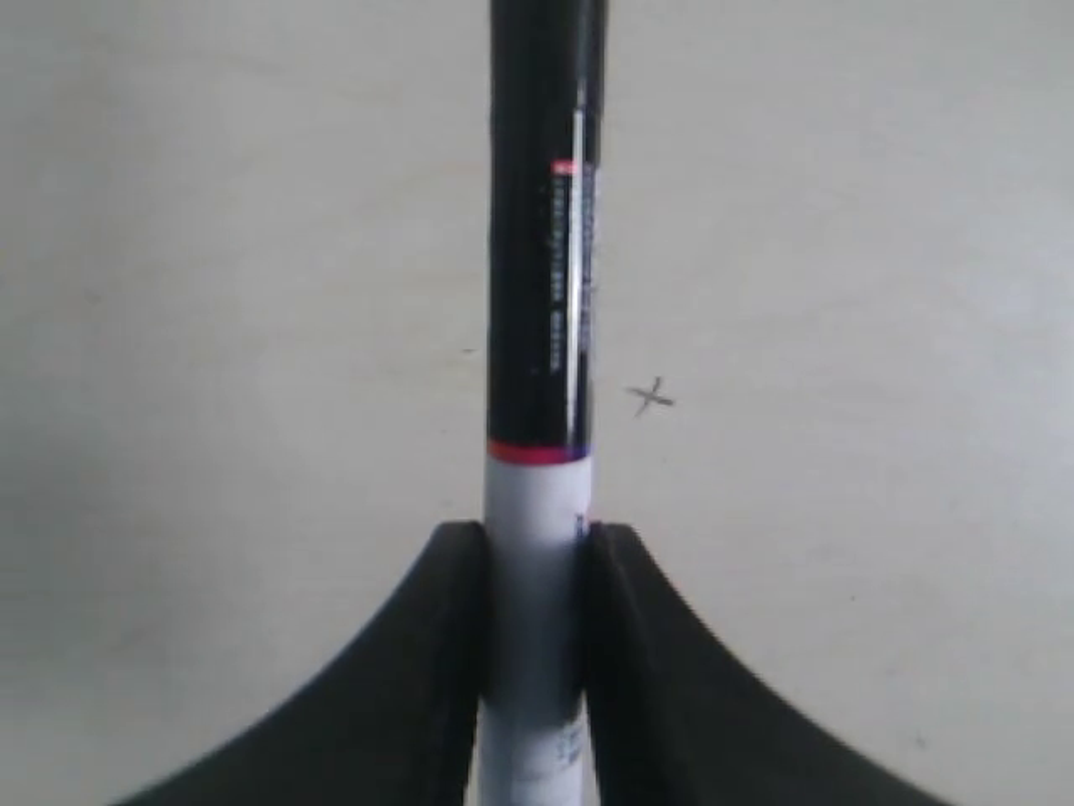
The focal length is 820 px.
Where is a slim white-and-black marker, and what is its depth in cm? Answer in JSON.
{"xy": [546, 41], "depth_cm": 9.5}
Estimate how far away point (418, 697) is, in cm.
7.3
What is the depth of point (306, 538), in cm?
16.2
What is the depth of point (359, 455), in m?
0.161
